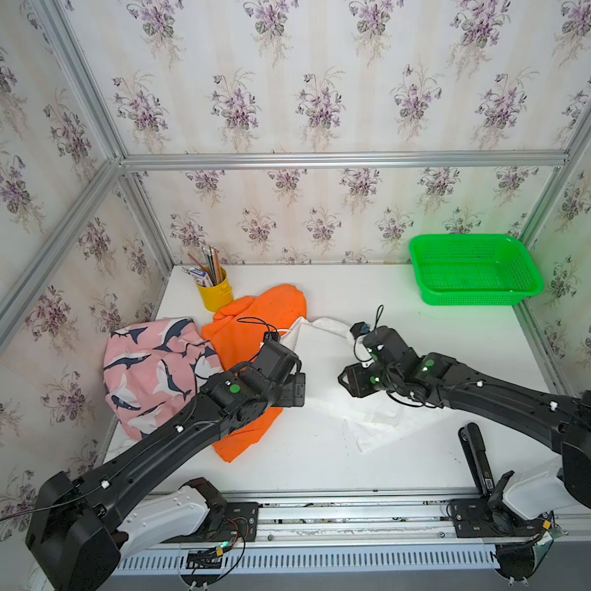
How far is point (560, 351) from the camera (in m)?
1.050
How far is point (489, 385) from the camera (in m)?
0.535
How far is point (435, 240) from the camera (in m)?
1.187
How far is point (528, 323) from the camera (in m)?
1.114
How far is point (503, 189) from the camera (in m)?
1.077
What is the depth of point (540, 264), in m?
1.123
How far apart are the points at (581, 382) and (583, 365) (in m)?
0.046
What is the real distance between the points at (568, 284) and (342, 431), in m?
0.757
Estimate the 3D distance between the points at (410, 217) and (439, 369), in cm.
67.0
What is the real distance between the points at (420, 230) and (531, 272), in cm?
36.2
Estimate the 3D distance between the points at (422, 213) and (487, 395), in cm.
72.5
